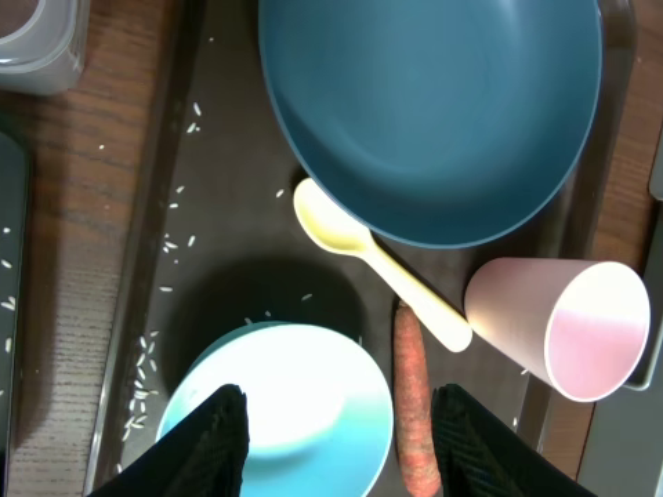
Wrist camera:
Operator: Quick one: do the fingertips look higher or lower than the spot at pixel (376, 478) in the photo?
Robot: Higher.
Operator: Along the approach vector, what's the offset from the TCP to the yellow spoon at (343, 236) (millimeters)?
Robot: About 163 mm.
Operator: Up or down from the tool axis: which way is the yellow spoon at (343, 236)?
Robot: Down.
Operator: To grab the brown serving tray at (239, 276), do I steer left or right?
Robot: Left.
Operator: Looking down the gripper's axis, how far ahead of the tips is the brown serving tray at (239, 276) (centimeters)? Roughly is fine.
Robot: About 14 cm.
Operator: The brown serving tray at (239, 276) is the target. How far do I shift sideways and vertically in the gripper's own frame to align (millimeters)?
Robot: 53 mm to the left, 50 mm down.
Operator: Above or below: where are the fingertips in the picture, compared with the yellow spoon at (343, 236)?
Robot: Below.
